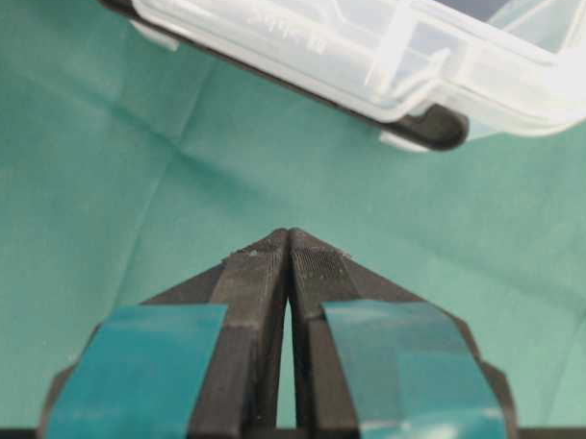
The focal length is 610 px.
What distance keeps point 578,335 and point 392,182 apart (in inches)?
5.39

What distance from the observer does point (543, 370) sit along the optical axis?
1.135 ft

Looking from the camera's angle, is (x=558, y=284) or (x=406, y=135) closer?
(x=406, y=135)

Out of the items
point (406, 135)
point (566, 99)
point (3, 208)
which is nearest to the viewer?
point (566, 99)

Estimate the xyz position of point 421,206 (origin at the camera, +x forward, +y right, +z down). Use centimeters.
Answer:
(34.2, 7.2, -0.7)

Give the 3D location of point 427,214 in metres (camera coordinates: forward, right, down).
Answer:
(0.342, 0.075, -0.003)

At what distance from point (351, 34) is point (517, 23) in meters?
0.088

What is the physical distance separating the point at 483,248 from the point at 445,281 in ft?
0.094

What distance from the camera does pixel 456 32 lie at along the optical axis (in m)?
0.173

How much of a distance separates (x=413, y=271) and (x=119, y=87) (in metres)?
0.190

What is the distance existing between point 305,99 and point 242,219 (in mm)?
75

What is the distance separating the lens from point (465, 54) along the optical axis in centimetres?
17.4

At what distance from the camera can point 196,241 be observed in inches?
13.18

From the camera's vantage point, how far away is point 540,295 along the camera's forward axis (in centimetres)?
34.5

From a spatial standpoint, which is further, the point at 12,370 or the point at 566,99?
the point at 12,370

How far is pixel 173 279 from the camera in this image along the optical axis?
33.4cm

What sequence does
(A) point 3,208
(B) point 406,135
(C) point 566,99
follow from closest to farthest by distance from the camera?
(C) point 566,99 → (B) point 406,135 → (A) point 3,208

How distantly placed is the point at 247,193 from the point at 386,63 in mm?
173

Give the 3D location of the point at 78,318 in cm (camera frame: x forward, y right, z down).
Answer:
(33.1, -11.7, 5.4)

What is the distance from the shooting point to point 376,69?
0.174 m

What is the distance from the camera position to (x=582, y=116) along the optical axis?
0.182 m

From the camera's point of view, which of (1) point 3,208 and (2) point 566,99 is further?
(1) point 3,208

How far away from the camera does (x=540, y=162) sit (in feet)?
1.131
